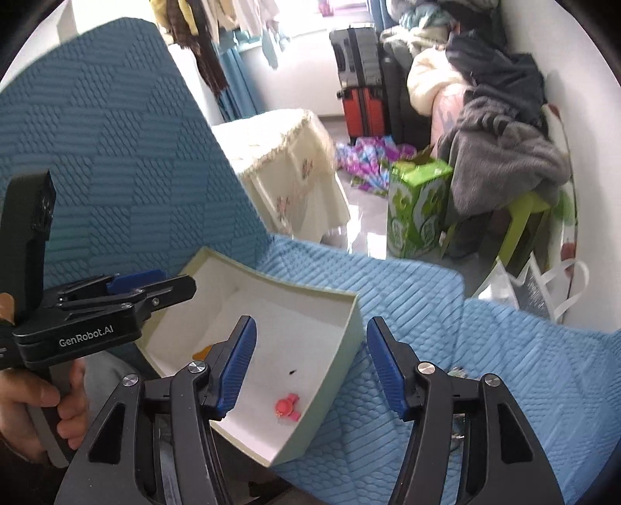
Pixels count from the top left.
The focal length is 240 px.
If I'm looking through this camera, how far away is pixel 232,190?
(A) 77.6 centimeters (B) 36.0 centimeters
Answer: B
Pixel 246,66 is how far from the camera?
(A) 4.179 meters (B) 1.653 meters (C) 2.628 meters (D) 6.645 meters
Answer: B
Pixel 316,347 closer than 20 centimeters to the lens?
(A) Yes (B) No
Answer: B
